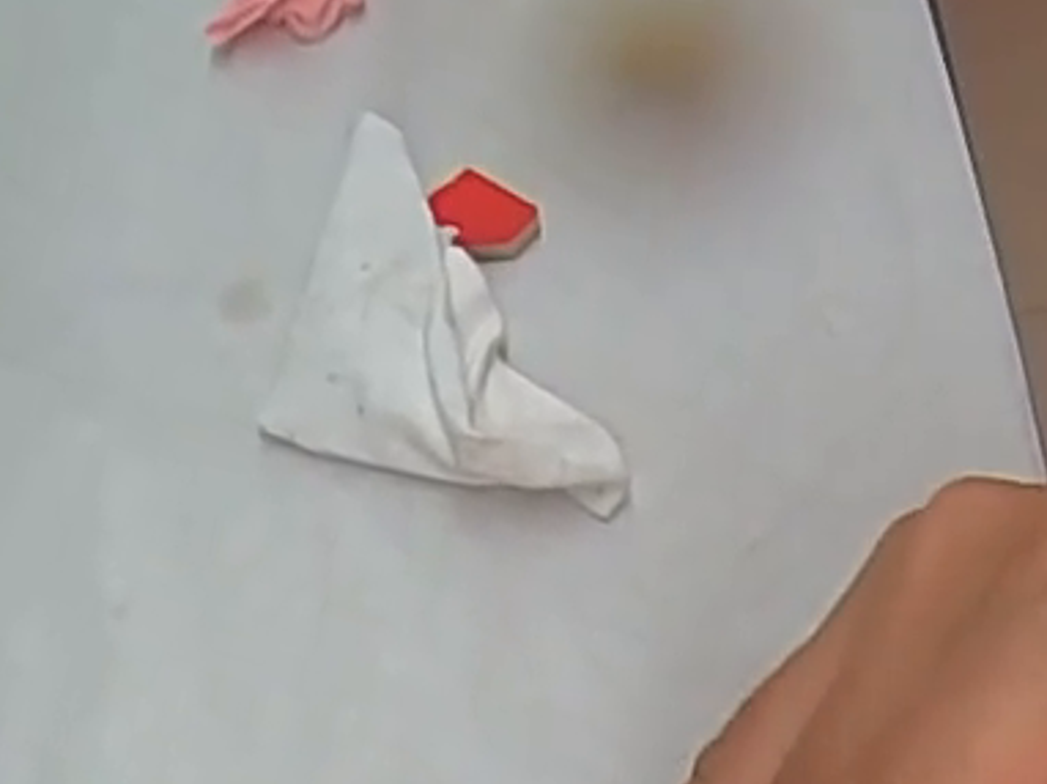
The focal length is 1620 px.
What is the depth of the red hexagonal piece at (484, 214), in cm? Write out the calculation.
Edges: (445, 180), (525, 250)
Physical span: about 2.3 cm
Span in pixels = sqrt((525 - 445)^2 + (250 - 180)^2) = 106 px
Distance = focal length * physical span / span in pixels = 1620 * 2.3 / 106 = 35.2 cm
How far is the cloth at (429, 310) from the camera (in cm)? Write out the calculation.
Edges: (279, 367), (629, 481)
Physical span: about 7.3 cm
Span in pixels = sqrt((629 - 279)^2 + (481 - 367)^2) = 368 px
Distance = focal length * physical span / span in pixels = 1620 * 7.3 / 368 = 32.1 cm
